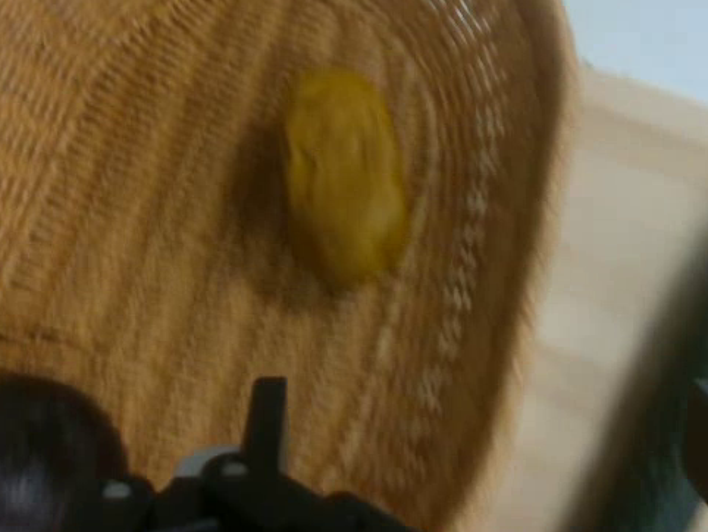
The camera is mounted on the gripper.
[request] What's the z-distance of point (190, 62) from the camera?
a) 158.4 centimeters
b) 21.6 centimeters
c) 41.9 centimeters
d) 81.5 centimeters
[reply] c) 41.9 centimeters
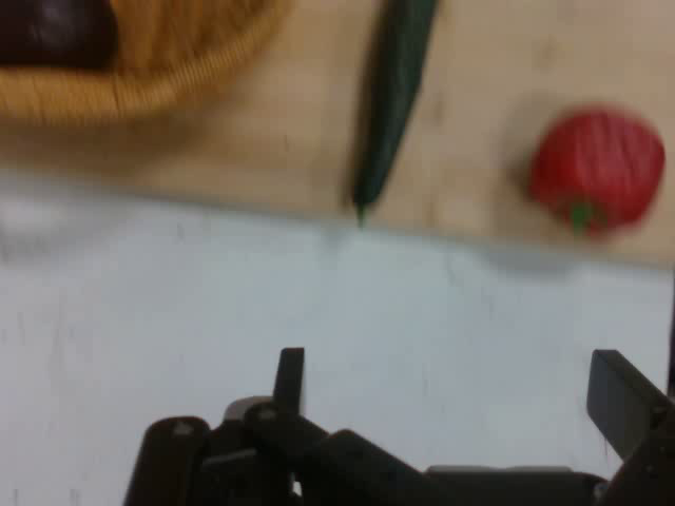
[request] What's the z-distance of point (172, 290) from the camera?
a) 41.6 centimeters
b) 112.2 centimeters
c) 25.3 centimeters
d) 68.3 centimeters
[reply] a) 41.6 centimeters
